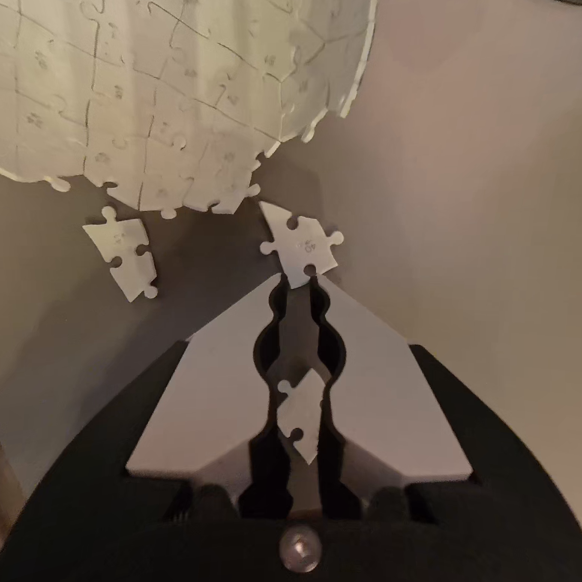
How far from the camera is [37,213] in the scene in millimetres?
166

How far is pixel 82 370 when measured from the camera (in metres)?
0.158

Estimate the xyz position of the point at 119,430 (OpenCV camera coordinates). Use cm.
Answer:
(-3.5, 2.9, 7.0)

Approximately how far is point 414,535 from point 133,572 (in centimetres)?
4.0

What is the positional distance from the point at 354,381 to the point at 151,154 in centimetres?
13.6

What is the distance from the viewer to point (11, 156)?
0.403 ft

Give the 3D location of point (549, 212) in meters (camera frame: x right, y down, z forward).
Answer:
(0.115, -0.034, 0.152)

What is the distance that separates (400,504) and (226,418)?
3.7 cm

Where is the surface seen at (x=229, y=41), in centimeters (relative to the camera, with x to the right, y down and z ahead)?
(-2.5, -10.4, 15.4)

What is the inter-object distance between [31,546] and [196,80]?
0.563 ft

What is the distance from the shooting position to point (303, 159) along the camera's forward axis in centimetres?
16.2

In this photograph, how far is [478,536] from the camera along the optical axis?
2.03 inches

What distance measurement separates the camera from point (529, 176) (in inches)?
6.08

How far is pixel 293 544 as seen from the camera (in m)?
0.049

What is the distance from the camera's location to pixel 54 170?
134mm

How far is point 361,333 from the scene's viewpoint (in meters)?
0.098
